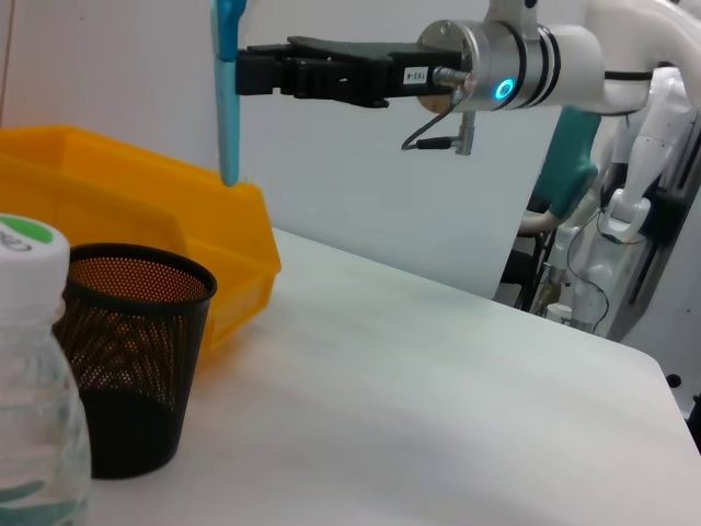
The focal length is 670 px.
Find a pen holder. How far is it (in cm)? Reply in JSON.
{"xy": [137, 363], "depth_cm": 33.8}
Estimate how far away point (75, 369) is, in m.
0.34
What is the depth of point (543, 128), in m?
0.80
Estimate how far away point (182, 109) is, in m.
0.77
